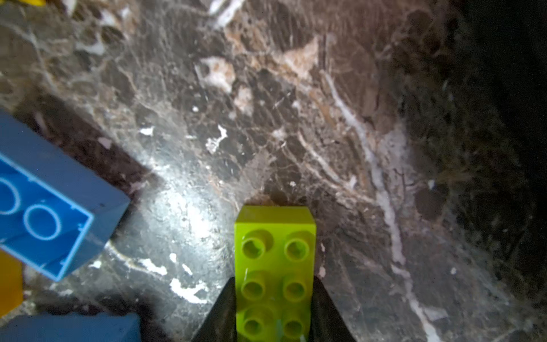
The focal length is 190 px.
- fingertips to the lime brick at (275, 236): 37 mm
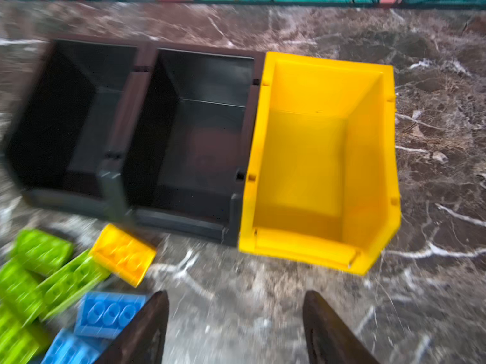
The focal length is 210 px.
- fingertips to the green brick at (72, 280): 226 mm
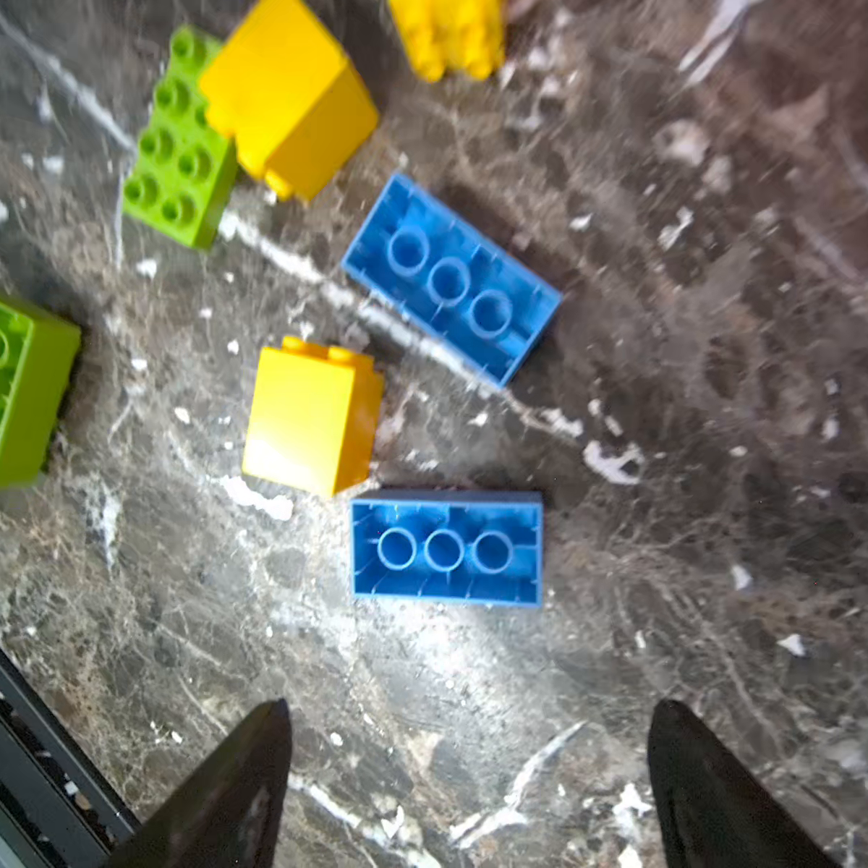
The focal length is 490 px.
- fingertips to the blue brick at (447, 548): 74 mm
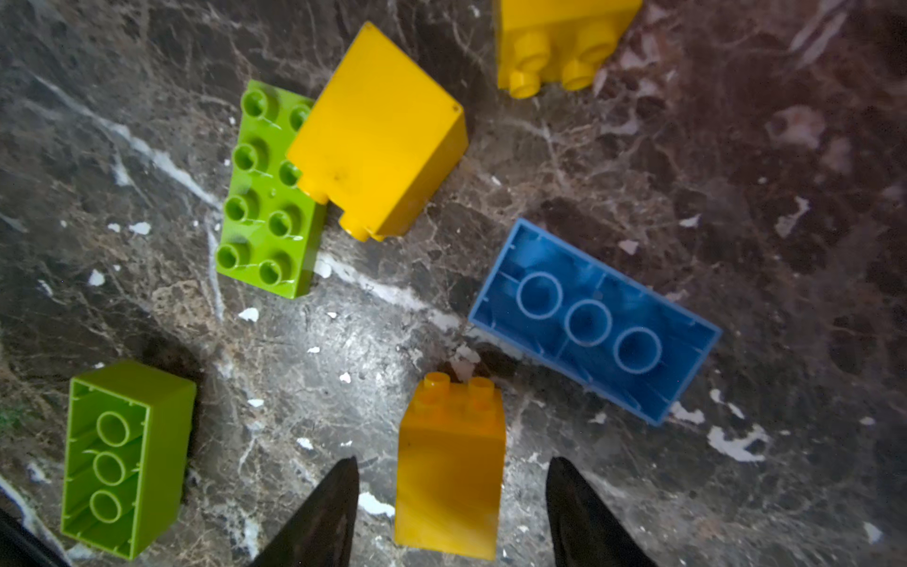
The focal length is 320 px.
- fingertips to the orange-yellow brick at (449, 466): 3 mm
